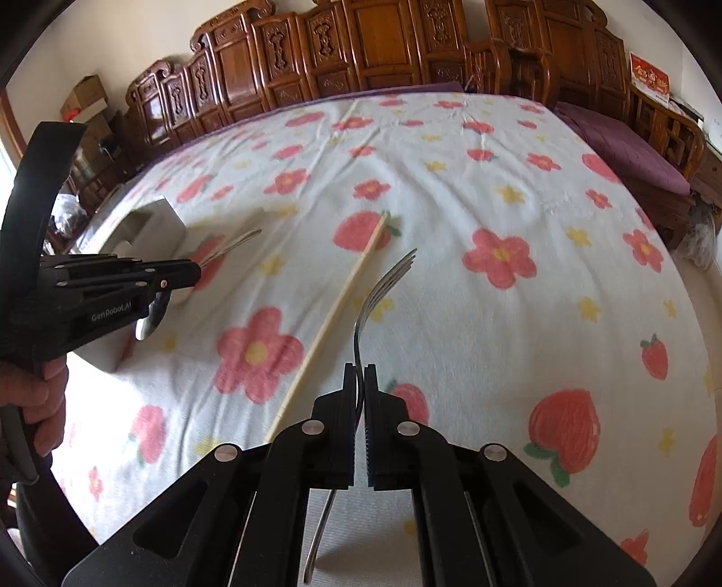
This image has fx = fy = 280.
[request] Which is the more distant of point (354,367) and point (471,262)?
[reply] Point (471,262).
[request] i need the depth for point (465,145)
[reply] Around 27.8cm.
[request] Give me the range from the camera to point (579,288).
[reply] Around 15.0cm.
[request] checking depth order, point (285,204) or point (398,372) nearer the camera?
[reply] Point (398,372).
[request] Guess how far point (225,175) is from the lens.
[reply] Around 36.5cm.
